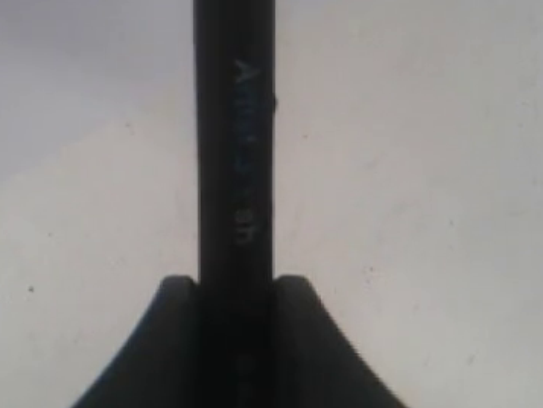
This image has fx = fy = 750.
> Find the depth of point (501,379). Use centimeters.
21.5 cm
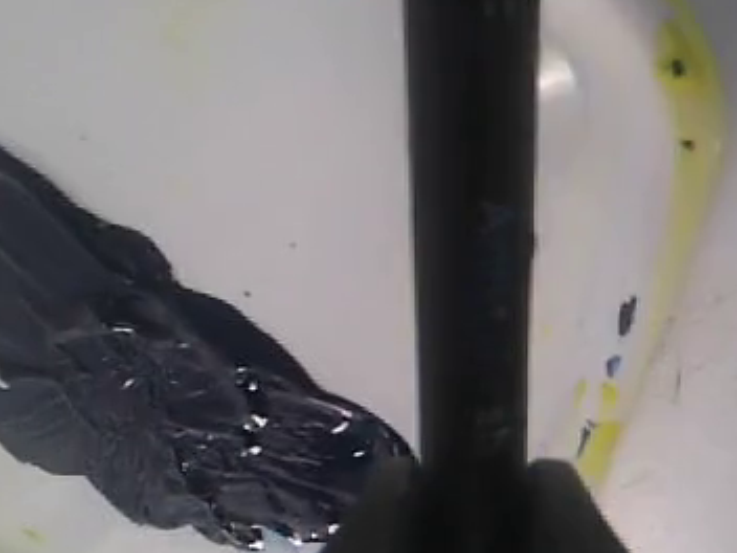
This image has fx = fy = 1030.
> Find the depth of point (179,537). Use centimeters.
26.3 cm
